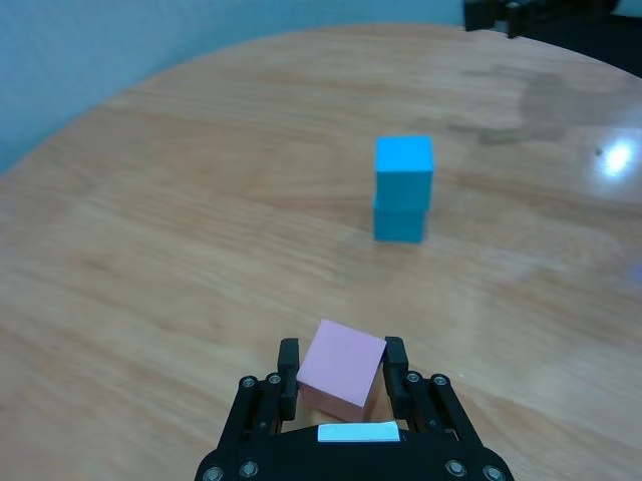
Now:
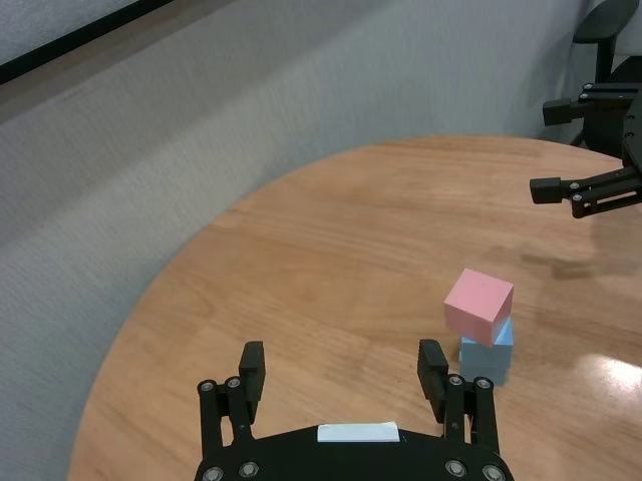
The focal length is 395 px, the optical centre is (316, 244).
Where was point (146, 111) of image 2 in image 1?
out of view
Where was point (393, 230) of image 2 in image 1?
[312, 106]
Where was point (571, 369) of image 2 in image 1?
[492, 225]
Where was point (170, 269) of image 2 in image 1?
[42, 149]
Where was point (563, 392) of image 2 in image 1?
[483, 246]
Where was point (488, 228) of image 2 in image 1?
[414, 103]
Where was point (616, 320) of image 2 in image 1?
[540, 179]
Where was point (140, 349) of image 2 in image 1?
out of view
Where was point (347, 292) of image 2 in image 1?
[254, 163]
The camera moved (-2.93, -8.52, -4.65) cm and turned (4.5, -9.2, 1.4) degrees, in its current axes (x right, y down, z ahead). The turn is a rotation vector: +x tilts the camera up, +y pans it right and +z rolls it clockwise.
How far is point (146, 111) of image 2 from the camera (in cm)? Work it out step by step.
In image 1: out of view, so can't triangulate
Estimated depth ~ 41.1 cm
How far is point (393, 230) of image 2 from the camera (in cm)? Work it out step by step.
In image 1: (312, 106)
Lens distortion: small
With the camera's turn undone = (312, 106) rotated by (-4.5, 9.2, -1.4) degrees = (372, 138)
Parallax in y = 138 - 230 = -92 px
Pixels from centre = 138 - 244 = -106 px
Depth = (focal length * move down - pixels from centre * move ahead) / parallax = (395 * (-8.52) - (-106) * (-4.65)) / (-92) = (-3365.4 - 492.9) / (-92) = -3858.3 / (-92) = 41.9 cm
